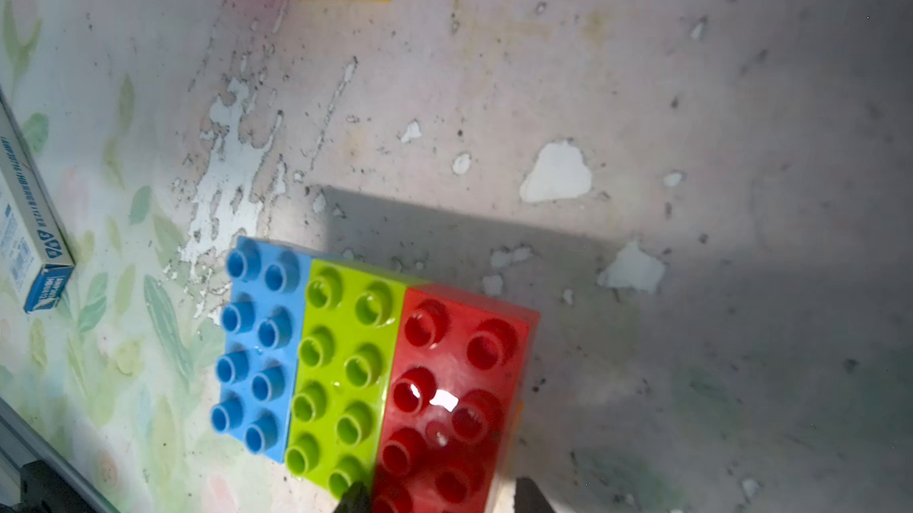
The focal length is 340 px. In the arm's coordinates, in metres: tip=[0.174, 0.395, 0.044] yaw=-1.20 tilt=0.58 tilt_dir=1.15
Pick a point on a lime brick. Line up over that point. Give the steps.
Lime brick: pixel (355, 297)
Where the gripper would land: (437, 493)
Gap right in the image: about -0.020 m
Gap up in the image: about 0.052 m
Image right, in the arm's axes = (cos(yaw), sin(yaw)) = (cos(-1.20), sin(-1.20)) = (0.362, -0.932)
Image up, in the arm's axes = (-sin(yaw), cos(yaw)) = (0.932, 0.362)
Move = gap right * image right + gap up * image up = -0.020 * (0.362, -0.932) + 0.052 * (0.932, 0.362) = (0.041, 0.037) m
New position = tip + move = (0.174, 0.395) + (0.041, 0.037) = (0.215, 0.432) m
Distance to move = sqrt(0.041^2 + 0.037^2) = 0.055 m
Lined up to begin with (within 0.02 m)? 0.055 >= 0.02, so no
